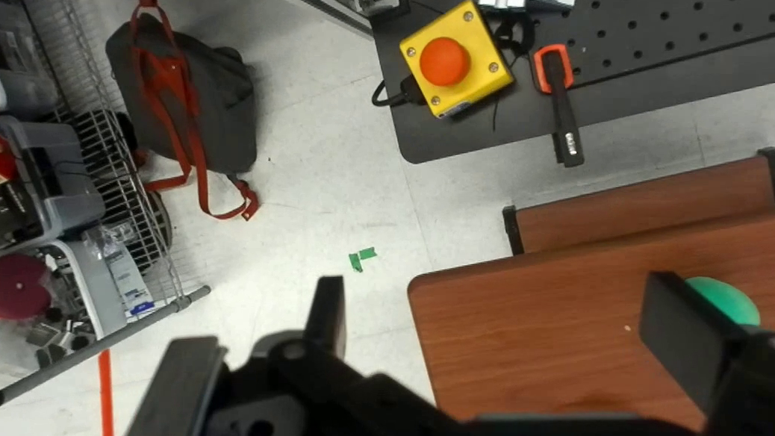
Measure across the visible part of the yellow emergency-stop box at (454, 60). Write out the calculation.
Physical size ≈ 8.0 cm
Edges: (434, 20), (476, 102)
Size in the image = sqrt((476 - 434)^2 + (102 - 20)^2) = 92 px
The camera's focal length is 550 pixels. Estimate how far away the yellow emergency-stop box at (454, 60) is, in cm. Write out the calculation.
Depth = focal length * physical size / size in the image = 550 * 8.0 / 92 = 47.8 cm
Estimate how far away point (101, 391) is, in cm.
175.9
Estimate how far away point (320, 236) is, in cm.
142.3
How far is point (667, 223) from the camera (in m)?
1.170
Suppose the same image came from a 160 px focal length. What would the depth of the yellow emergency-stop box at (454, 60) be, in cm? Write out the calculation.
Depth = focal length * physical size / size in the image = 160 * 8.0 / 92 = 13.9 cm
